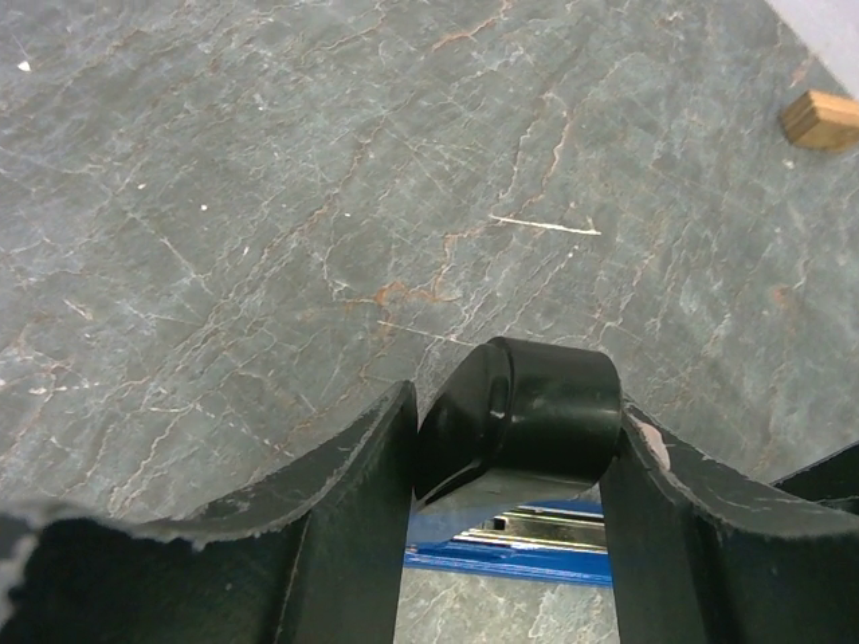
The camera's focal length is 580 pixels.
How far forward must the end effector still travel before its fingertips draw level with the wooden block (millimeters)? 308 mm
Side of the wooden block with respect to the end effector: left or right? right
